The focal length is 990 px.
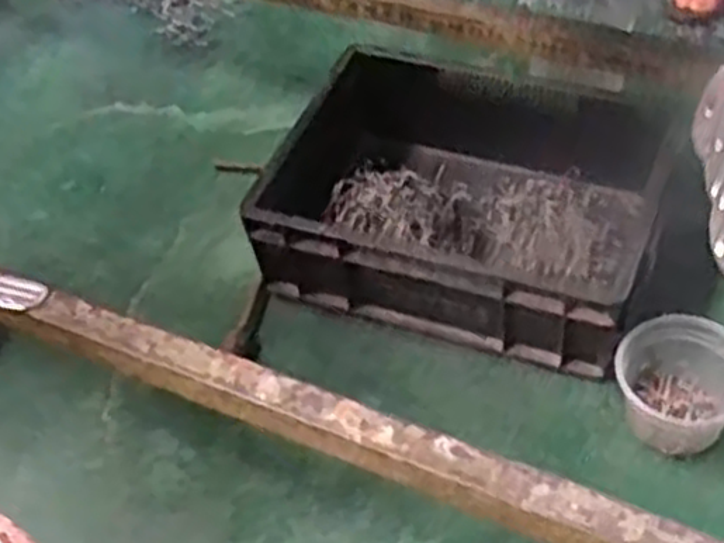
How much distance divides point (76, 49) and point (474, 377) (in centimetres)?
73.7

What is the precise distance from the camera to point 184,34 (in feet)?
4.25

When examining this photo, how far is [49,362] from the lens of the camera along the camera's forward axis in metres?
0.91

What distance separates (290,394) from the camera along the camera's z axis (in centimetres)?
66.2

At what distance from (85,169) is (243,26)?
0.33 m

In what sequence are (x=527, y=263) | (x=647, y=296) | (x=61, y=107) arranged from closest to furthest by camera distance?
(x=647, y=296) → (x=527, y=263) → (x=61, y=107)

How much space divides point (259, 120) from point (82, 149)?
20.0 centimetres

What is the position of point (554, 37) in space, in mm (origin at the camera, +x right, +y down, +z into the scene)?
(181, -220, 928)

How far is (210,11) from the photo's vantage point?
4.356 feet

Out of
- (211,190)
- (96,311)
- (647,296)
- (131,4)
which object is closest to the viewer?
(96,311)

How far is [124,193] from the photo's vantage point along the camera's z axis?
3.490 feet

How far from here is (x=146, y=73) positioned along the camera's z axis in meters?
1.23

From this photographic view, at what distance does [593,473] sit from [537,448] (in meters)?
0.05

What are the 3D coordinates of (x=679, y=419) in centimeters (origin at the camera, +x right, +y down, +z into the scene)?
(25.0, 11.7, 77.6)

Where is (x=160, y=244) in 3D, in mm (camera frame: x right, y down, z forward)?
(-203, -28, 1009)

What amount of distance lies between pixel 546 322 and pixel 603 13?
254mm

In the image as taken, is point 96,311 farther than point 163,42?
No

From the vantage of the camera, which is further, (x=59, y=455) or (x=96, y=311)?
(x=59, y=455)

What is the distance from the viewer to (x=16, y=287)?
74.4 centimetres

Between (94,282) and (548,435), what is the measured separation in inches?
18.14

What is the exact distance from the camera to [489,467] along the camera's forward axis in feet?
1.99

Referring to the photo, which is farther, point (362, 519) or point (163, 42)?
point (163, 42)

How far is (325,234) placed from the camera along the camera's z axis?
0.85 meters
